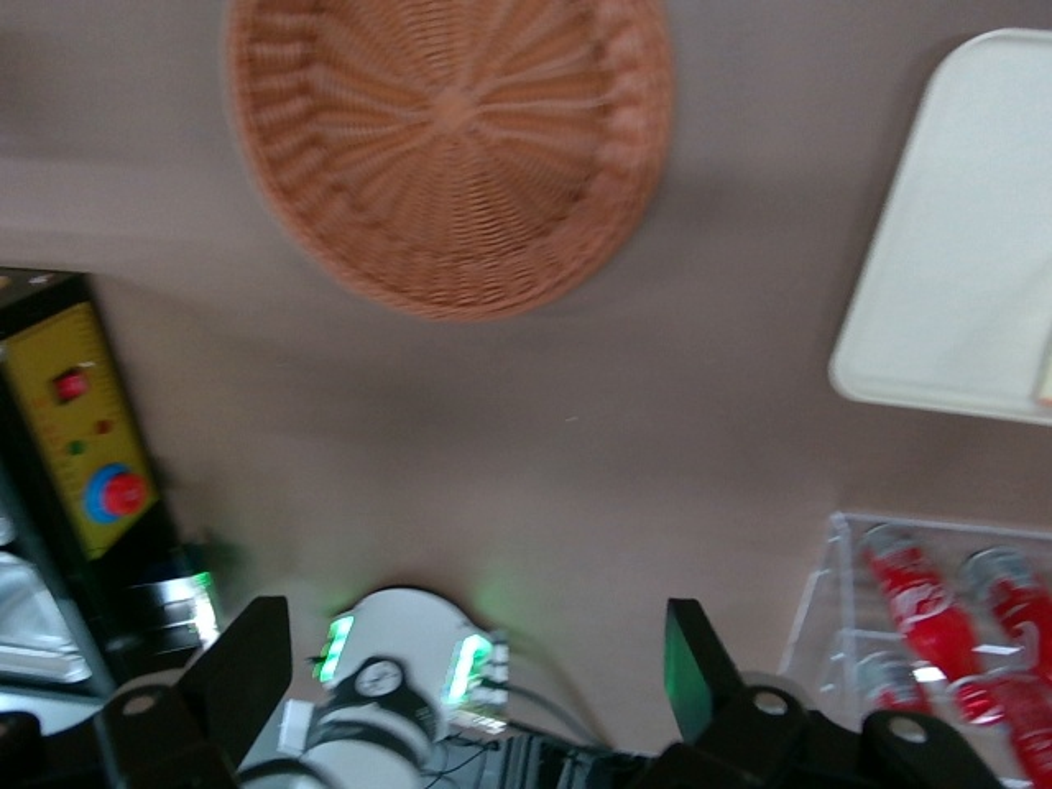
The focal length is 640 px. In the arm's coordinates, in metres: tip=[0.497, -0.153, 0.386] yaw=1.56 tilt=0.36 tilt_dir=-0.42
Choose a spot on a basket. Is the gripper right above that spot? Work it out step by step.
Basket: at (447, 148)
Where the gripper would land: (580, 253)
Gap right in the image ~ -0.103 m
Gap up in the image ~ 0.064 m
Image right, in the arm's axes = (cos(yaw), sin(yaw)) = (cos(1.56), sin(1.56)) = (0.011, 1.000)
Image up, in the arm's axes = (-sin(yaw), cos(yaw)) = (-1.000, 0.011)
Move = gap right * image right + gap up * image up = -0.103 * (0.011, 1.000) + 0.064 * (-1.000, 0.011) = (-0.065, -0.102) m
New position = tip + move = (0.497, -0.153) + (-0.065, -0.102) = (0.432, -0.255) m
Distance to move = sqrt((-0.065)**2 + (-0.102)**2) = 0.121 m
Lined up (within 0.02 m)? 0.121 >= 0.02, so no
